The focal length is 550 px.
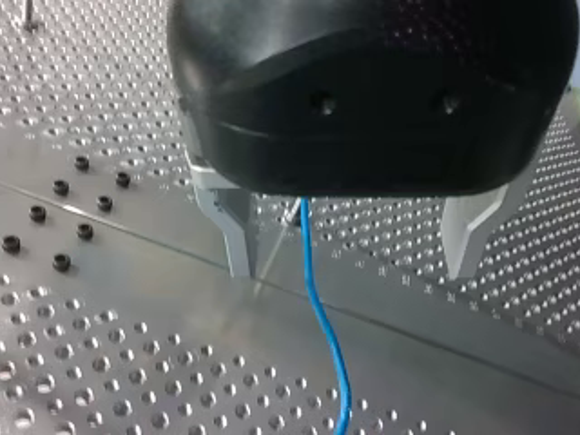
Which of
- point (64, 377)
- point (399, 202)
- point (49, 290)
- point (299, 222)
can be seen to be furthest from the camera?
point (399, 202)

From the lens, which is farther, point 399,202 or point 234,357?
point 399,202

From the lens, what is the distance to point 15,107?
1.395 ft

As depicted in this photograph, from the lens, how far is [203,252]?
38.1cm

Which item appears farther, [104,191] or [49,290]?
[104,191]

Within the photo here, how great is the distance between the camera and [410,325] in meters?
0.397

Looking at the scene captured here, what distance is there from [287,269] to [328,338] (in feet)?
0.211

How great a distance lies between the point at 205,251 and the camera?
383 mm

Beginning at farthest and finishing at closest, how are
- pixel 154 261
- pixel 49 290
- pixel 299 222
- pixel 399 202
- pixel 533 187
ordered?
pixel 533 187, pixel 399 202, pixel 299 222, pixel 154 261, pixel 49 290

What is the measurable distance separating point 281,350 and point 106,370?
0.104 m

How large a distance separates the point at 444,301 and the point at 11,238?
0.307 m

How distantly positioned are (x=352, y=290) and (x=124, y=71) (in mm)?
292

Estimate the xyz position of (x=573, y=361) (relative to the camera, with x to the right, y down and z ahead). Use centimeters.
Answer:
(22.5, 11.5, 43.0)

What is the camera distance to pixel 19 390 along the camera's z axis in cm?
27.4

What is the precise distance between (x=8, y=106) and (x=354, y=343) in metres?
0.310

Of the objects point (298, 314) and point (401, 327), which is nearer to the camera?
point (298, 314)

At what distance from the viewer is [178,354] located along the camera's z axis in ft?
1.039

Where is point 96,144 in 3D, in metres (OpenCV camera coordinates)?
(-0.146, -0.056, 0.427)

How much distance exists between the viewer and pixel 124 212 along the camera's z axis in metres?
0.384

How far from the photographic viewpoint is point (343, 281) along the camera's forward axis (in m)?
0.407

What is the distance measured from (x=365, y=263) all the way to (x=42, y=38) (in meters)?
0.350

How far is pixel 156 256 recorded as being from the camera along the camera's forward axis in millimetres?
365

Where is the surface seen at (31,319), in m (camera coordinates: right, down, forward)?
(-0.139, 0.055, 0.303)
